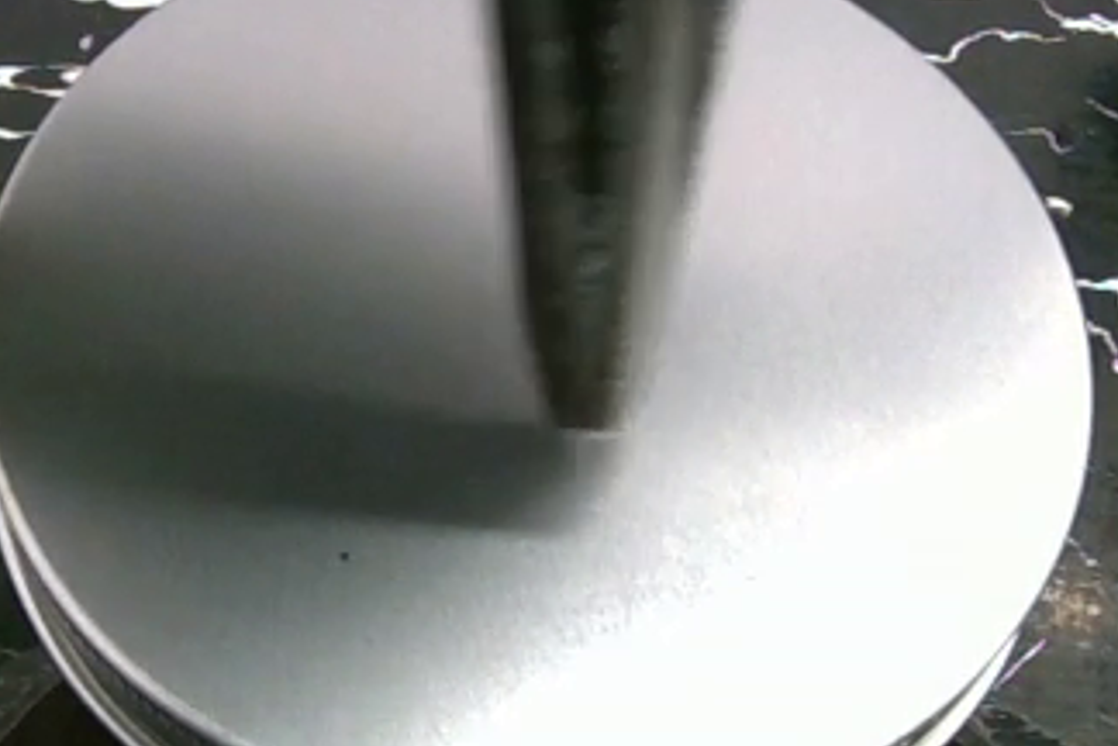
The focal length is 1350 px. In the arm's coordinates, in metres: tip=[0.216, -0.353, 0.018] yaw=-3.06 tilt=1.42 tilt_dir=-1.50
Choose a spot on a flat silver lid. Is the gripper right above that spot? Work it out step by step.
Flat silver lid: at (833, 450)
Going straight down, the gripper lands at: (508, 670)
Error right in the picture ≈ 0.019 m
Error up in the picture ≈ -0.010 m, after correcting for the viewing angle (in raw pixels, the point is above the landing spot)
Picture right, in the arm's axes = (cos(yaw), sin(yaw)) = (cos(-3.06), sin(-3.06)) = (-0.997, -0.082)
Picture up, in the arm's axes = (-sin(yaw), cos(yaw)) = (0.082, -0.997)
Move = error right × picture right + error up × picture up = 0.019 × (-0.997, -0.082) + (-0.010) × (0.082, -0.997) = (-0.020, 0.008) m
Goal = tip + move = (0.216, -0.353) + (-0.020, 0.008) = (0.196, -0.345) m
Length of the move = √((-0.020)² + 0.008²) = 0.022 m
Lined up (within 0.02 m)? 0.022 ≥ 0.02, so no
